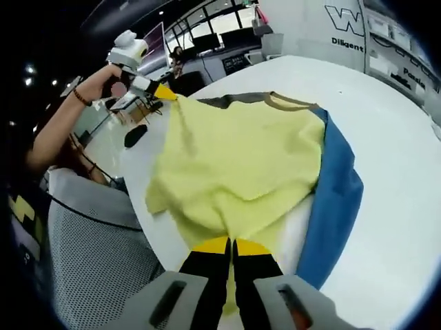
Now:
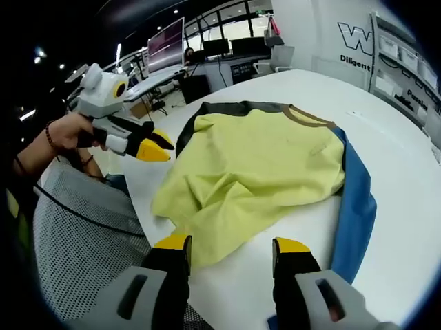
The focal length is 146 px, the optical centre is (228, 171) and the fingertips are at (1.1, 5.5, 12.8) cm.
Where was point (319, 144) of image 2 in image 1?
[298, 127]
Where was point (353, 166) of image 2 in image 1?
[333, 143]
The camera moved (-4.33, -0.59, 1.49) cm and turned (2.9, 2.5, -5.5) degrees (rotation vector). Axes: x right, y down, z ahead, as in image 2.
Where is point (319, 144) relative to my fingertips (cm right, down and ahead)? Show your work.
In image 1: (298, 127)
Lens distortion: too large to triangulate
Depth ~ 21.7 cm
Right of the camera ~ 15.9 cm
Down from the camera ~ -4.7 cm
Offset = (right, down, depth) - fingertips = (15.9, -4.7, 21.7) - (1.1, 5.5, 12.8) = (14.8, -10.2, 8.9) cm
Between the fingers? no
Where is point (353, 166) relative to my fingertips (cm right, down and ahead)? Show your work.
In image 1: (333, 143)
Lens distortion: too large to triangulate
Depth ~ 16.1 cm
Right of the camera ~ 18.9 cm
Down from the camera ~ -0.9 cm
Offset = (right, down, depth) - fingertips = (18.9, -0.9, 16.1) - (1.1, 5.5, 12.8) = (17.8, -6.4, 3.3) cm
Between the fingers? no
